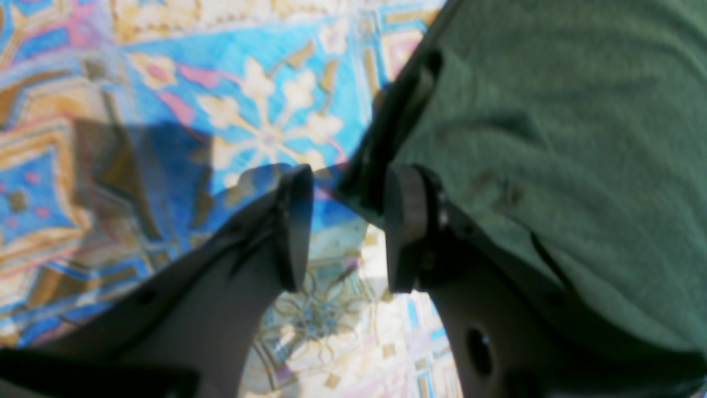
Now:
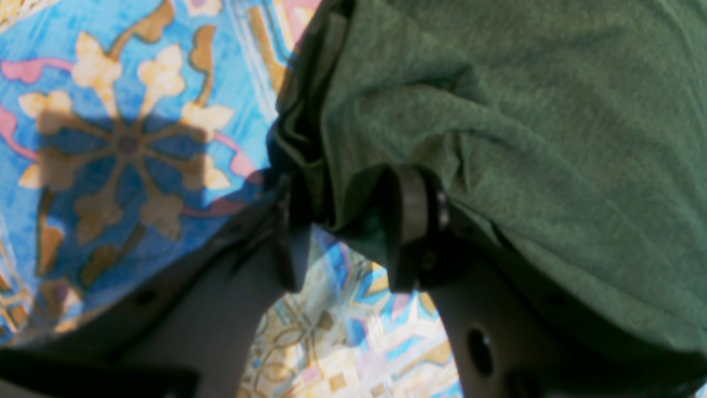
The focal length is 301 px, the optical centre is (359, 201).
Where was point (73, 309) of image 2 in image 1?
hidden
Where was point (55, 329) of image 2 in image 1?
hidden
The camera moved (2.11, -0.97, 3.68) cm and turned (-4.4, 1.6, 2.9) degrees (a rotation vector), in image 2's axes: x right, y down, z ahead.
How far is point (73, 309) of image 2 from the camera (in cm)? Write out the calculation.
Same point in image 1: hidden, so can't triangulate
Depth ≈ 9.5 cm
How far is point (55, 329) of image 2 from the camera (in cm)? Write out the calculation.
Same point in image 1: hidden, so can't triangulate
Depth ≈ 9.5 cm
